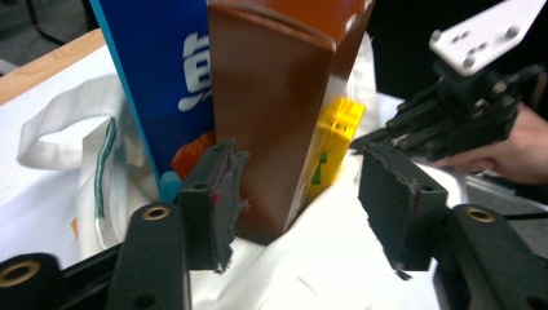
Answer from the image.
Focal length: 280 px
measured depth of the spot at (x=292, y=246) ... 6.8 inches.
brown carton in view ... Yes.
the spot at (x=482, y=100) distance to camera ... 8.8 inches.
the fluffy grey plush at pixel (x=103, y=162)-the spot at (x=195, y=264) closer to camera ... Fluffy grey plush not visible.
